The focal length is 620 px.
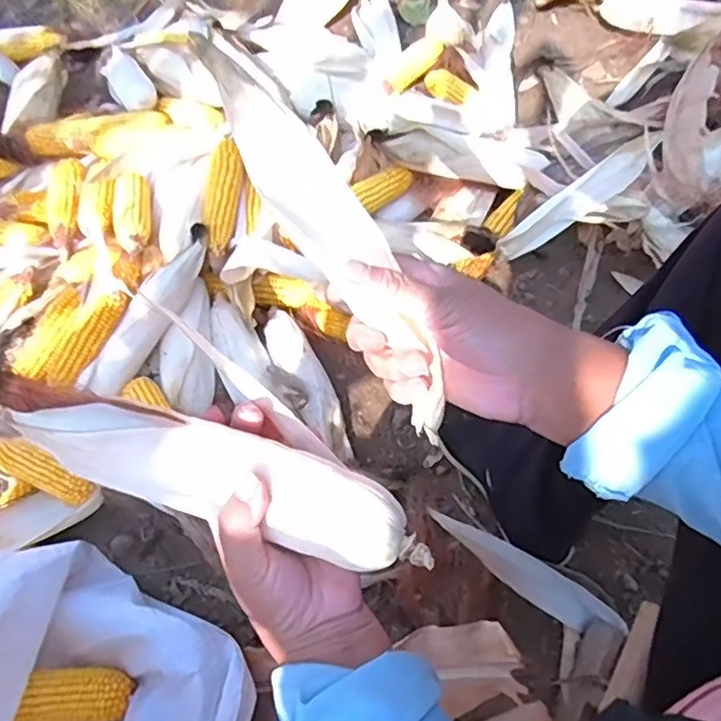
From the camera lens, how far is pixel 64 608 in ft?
2.04

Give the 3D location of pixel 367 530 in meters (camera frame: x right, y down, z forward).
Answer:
(0.004, 0.092, 0.335)

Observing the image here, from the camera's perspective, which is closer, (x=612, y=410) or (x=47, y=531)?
(x=612, y=410)

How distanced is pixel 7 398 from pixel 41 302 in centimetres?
49.8

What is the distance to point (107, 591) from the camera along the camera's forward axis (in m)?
0.62

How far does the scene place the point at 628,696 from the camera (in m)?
0.48

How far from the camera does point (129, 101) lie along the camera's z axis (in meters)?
0.96

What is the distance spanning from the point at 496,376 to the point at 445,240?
494mm

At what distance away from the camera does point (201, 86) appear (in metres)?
0.95

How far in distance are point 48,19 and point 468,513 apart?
1.23m

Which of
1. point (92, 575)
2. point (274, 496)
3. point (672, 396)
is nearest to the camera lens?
point (672, 396)

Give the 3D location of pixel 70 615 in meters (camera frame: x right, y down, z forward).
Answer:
(-0.294, 0.258, 0.623)

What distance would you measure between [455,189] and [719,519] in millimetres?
650

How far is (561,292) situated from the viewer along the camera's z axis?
2.801 feet

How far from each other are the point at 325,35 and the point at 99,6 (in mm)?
493

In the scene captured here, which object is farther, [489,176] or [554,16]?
[554,16]

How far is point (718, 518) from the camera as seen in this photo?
0.31 meters

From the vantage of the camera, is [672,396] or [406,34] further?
[406,34]

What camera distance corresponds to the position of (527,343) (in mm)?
321

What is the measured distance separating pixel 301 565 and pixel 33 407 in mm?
175

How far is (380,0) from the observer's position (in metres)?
1.10

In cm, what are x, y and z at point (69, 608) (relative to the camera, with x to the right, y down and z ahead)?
(-29.4, 25.0, 62.2)

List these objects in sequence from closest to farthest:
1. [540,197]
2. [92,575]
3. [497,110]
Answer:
1. [92,575]
2. [540,197]
3. [497,110]
